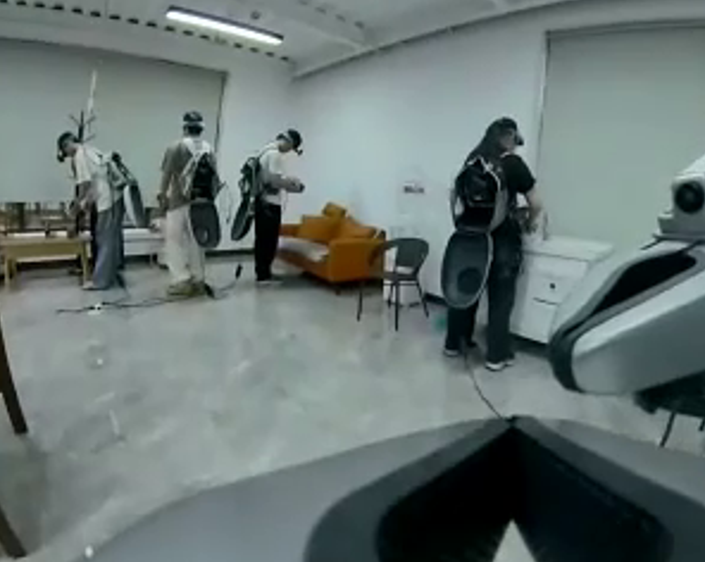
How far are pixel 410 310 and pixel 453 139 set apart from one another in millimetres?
1624

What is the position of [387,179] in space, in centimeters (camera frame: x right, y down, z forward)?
(32.7, -106.5, 376.6)

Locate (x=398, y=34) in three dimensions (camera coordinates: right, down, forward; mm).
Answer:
(300, -2507, 3251)

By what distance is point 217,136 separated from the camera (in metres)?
4.750

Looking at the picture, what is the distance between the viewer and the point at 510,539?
0.965 meters

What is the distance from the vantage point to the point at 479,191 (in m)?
1.967

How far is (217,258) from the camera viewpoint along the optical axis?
5.095 m

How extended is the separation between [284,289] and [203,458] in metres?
2.469

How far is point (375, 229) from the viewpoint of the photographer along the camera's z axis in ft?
12.717

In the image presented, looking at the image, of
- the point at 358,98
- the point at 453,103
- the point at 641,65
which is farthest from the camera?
the point at 358,98

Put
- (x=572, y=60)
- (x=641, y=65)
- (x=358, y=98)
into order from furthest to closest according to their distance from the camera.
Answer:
1. (x=358, y=98)
2. (x=572, y=60)
3. (x=641, y=65)

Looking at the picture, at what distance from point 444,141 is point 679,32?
2212 mm

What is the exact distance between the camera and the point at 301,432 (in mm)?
1671

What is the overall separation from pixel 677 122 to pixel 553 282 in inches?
58.31

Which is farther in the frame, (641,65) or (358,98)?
(358,98)

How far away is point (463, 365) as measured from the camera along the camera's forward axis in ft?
7.198

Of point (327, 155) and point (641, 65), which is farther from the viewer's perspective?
point (327, 155)

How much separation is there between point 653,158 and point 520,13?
5.719 ft

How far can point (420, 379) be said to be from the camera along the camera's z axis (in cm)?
207.2

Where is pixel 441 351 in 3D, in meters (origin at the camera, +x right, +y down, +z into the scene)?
(0.587, 0.492, 2.423)

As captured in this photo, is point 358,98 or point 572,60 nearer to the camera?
point 572,60

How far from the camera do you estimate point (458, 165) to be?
302.2 centimetres

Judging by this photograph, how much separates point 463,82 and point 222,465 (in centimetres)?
326.1
